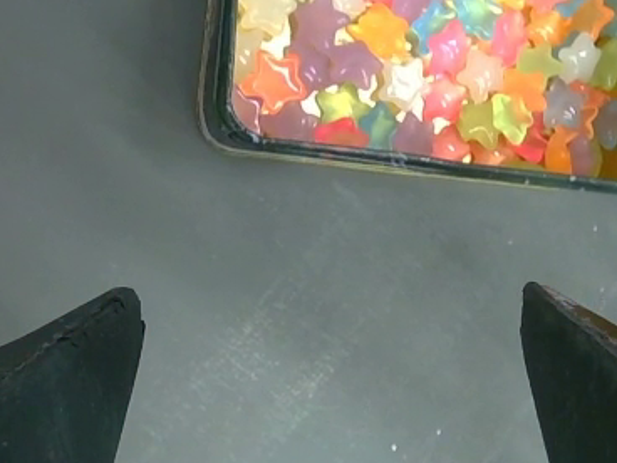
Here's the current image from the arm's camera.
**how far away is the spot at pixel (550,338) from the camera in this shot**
Approximately 12.8 centimeters.

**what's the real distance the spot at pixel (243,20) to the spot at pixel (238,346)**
Approximately 12.0 centimeters.

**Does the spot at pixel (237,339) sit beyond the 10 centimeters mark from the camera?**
Yes.

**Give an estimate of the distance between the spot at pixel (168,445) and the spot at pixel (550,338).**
Approximately 16.5 centimeters.

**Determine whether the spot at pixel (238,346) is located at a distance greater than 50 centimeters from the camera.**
No.

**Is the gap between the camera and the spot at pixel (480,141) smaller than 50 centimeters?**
Yes.

